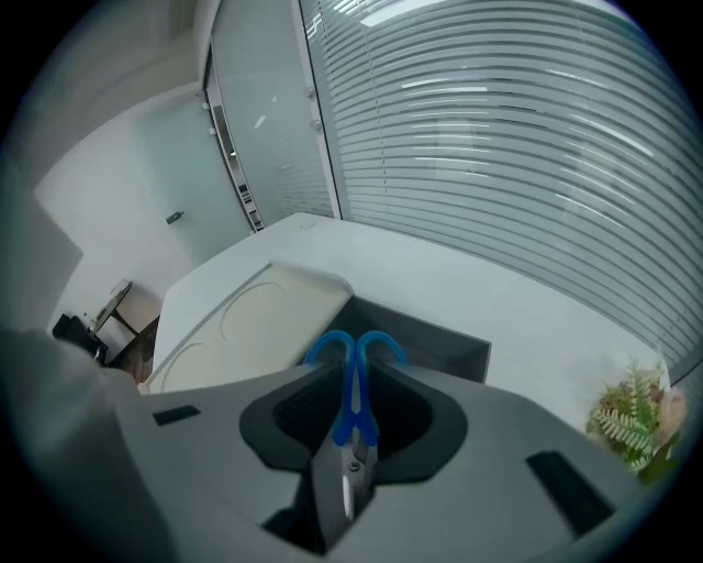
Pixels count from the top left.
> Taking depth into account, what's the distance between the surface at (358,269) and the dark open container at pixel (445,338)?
Just about 19.2 cm.
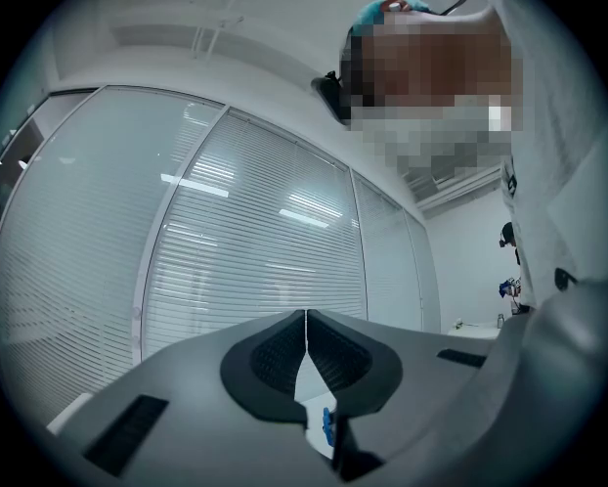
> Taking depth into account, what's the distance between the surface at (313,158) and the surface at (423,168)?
Just about 271.9 cm.
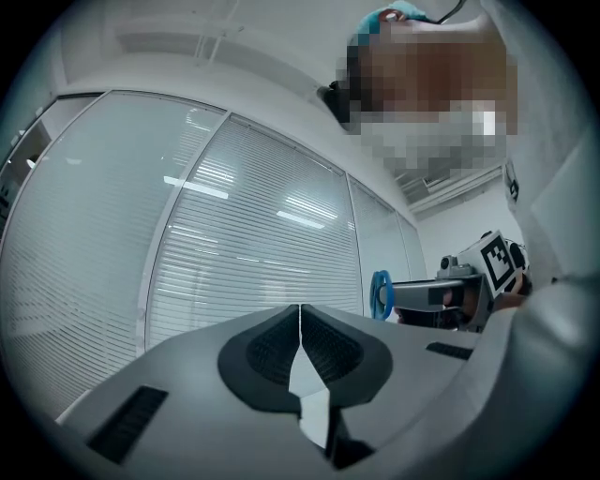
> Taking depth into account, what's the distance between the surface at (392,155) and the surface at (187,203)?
Just about 317.5 cm.
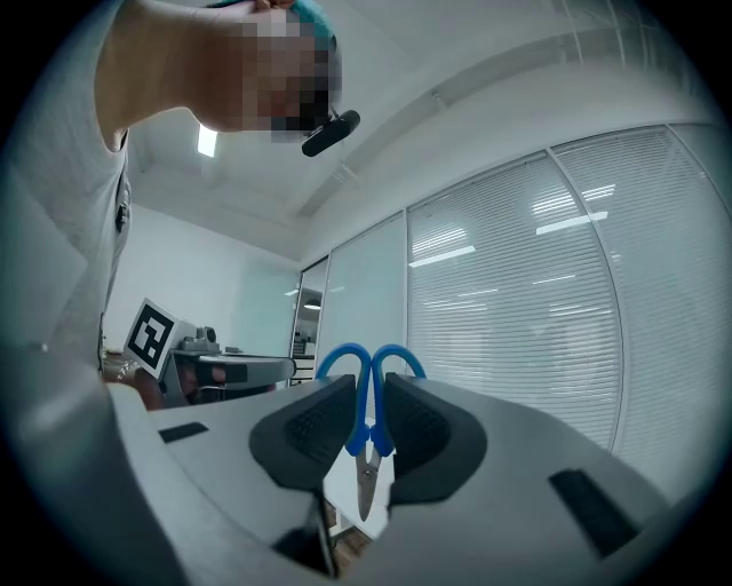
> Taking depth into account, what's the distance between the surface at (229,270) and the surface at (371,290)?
Just about 189.5 cm.
